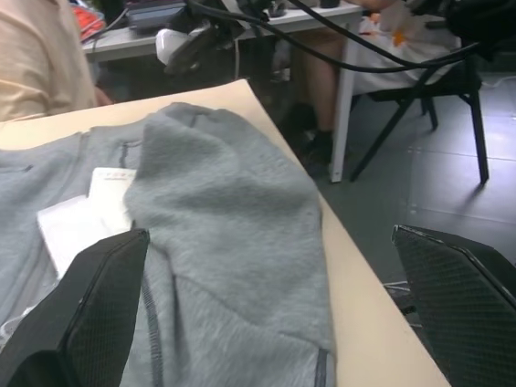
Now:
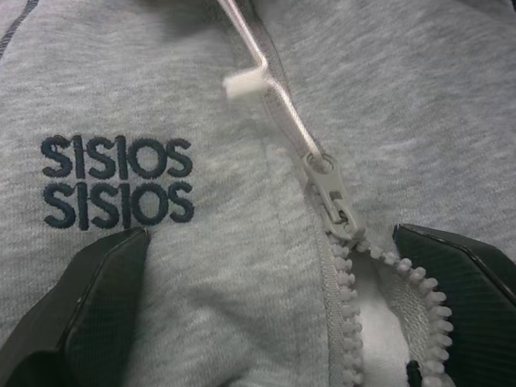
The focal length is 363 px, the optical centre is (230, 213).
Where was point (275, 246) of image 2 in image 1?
out of view
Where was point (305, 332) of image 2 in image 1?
out of view
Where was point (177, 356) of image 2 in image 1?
out of view
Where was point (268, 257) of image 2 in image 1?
out of view
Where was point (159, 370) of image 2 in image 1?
out of view
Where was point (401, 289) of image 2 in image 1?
out of view
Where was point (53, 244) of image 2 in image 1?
out of view
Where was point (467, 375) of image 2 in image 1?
on the gripper
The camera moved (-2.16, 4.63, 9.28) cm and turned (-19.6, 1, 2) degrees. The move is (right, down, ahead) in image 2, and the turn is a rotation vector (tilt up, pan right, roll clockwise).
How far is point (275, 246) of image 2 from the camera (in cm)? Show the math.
Match in image 1: out of view, so can't triangulate
Estimated depth ≈ 9.7 cm
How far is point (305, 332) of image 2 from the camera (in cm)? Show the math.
Match in image 1: out of view, so can't triangulate
Estimated depth ≈ 8.7 cm
